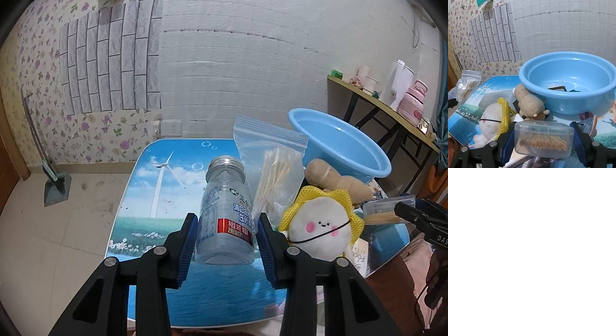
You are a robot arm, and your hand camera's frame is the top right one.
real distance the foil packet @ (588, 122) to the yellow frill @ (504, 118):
152 mm.
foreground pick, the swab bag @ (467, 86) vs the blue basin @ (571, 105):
The blue basin.
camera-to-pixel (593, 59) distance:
287 mm.
